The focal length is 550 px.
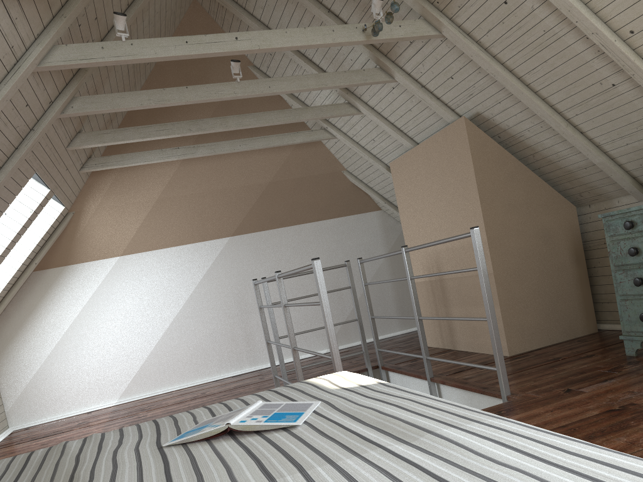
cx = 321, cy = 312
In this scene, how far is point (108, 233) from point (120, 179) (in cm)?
51

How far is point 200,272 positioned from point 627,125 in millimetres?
3600

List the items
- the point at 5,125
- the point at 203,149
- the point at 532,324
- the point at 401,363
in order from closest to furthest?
the point at 5,125, the point at 532,324, the point at 401,363, the point at 203,149

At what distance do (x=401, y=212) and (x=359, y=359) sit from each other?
1267 millimetres

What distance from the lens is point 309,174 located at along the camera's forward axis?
5146 mm

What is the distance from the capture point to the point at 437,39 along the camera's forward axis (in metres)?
3.05

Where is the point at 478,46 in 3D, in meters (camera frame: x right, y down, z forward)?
(0.83, -1.41, 2.92)

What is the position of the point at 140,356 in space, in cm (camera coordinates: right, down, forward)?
(-164, 40, 500)

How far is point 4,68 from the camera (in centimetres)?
224

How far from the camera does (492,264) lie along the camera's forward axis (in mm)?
3493

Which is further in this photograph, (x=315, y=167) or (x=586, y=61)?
(x=315, y=167)

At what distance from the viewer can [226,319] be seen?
17.1 ft

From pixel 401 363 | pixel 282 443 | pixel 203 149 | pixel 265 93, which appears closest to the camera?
pixel 282 443

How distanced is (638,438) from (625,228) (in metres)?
1.31

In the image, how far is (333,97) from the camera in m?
4.20

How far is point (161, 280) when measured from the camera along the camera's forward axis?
16.6 ft

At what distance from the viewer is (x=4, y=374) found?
4685 mm

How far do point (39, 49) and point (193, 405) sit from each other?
2.56 metres

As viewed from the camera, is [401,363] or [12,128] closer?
[12,128]

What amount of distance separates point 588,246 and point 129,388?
392 cm

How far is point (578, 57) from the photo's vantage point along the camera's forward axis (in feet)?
8.73

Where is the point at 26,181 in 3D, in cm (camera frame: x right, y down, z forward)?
(-174, -78, 326)

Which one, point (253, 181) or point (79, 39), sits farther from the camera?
point (253, 181)
